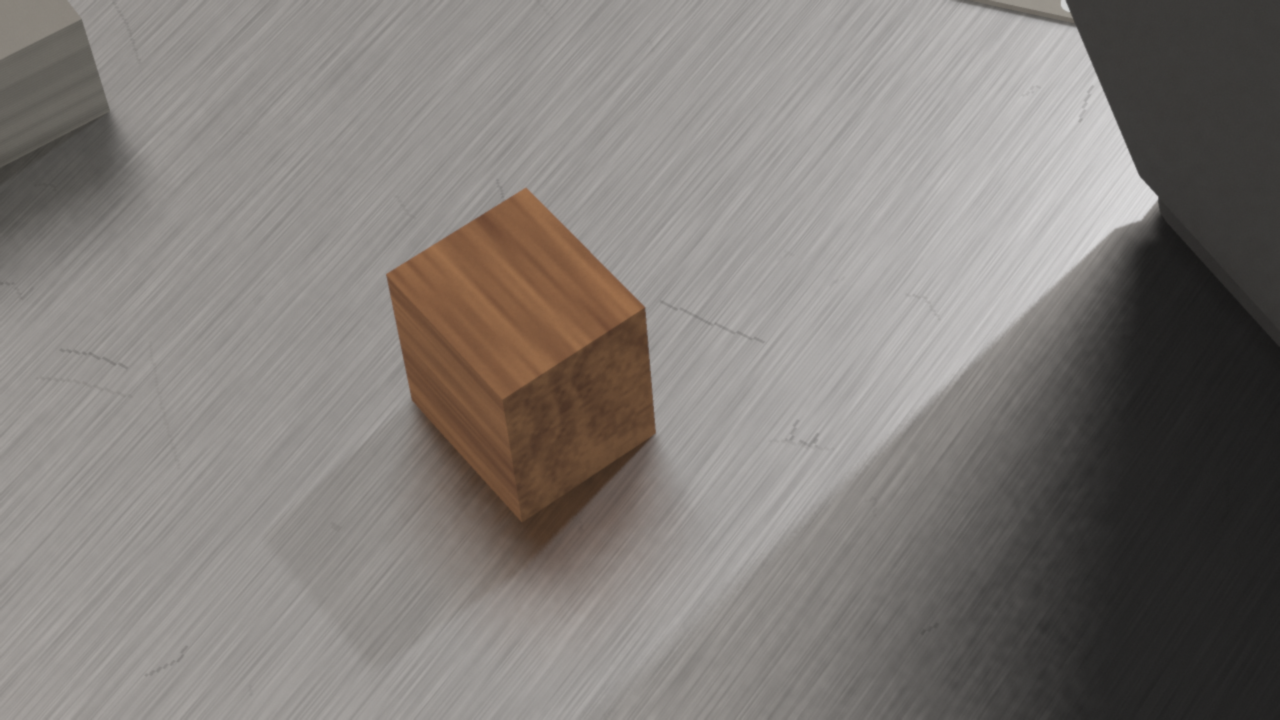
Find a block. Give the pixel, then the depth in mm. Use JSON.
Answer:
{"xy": [524, 352], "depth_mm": 518}

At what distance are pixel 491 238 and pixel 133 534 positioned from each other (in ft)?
0.299

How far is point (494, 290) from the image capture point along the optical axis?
52.7 centimetres

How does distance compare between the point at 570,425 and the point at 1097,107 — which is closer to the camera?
the point at 570,425

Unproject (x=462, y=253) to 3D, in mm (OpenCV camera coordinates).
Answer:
(-33, -20, 533)

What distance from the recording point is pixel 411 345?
543mm

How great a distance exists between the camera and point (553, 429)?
0.531m

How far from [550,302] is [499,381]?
0.065ft

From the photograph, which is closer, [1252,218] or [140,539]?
[1252,218]

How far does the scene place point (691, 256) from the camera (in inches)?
22.90

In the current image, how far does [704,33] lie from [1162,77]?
15.4cm

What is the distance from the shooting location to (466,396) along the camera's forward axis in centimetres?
53.1

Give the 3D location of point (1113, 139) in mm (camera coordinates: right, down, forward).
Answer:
(99, -46, 594)

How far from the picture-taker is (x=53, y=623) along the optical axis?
0.538 m

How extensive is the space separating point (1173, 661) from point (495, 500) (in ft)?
0.433

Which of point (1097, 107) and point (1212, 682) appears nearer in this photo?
point (1212, 682)

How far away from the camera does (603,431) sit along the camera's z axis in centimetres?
54.3

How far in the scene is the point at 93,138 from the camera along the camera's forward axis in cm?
60.9
